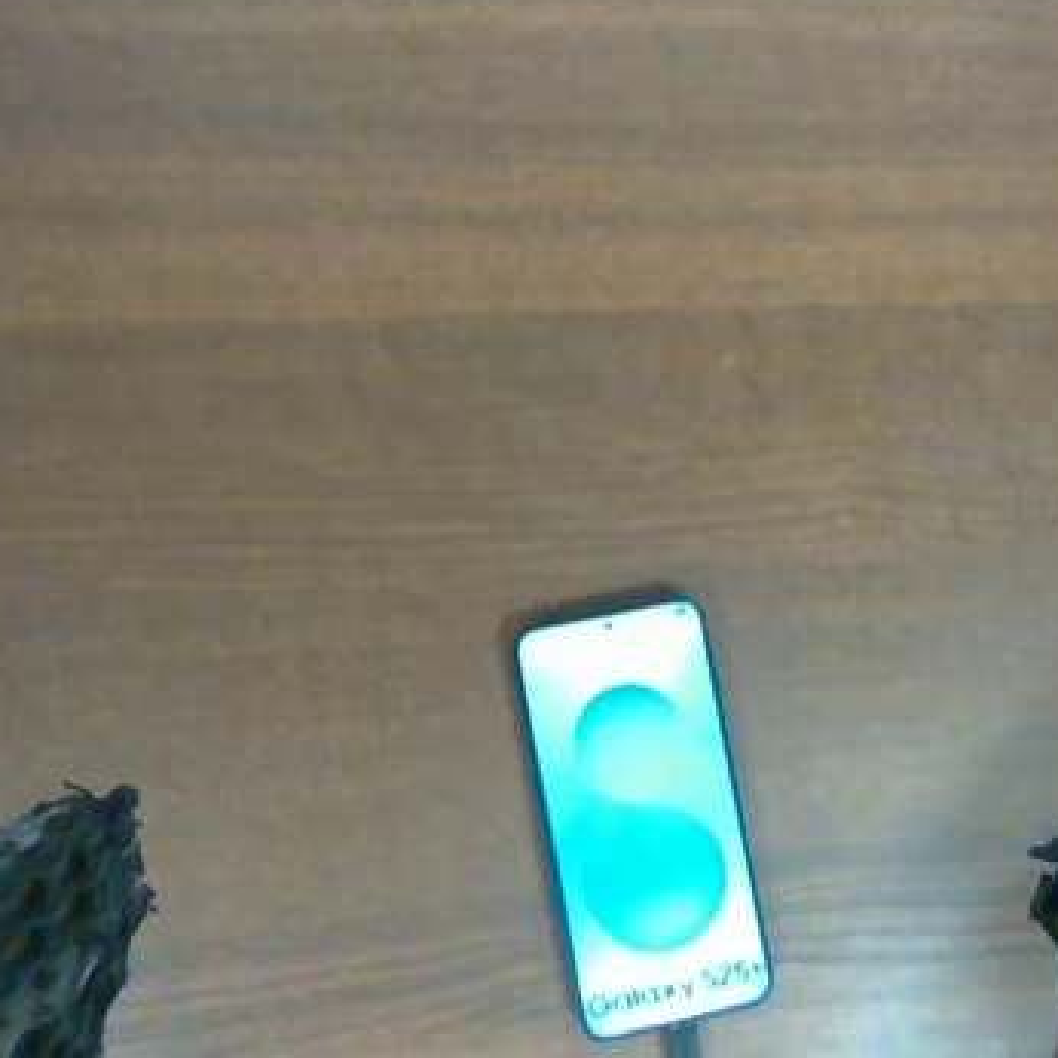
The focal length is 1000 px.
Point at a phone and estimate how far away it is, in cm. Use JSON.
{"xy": [616, 662], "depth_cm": 38.4}
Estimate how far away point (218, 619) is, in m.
0.38
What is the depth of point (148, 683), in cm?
36.9
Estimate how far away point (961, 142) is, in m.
0.43
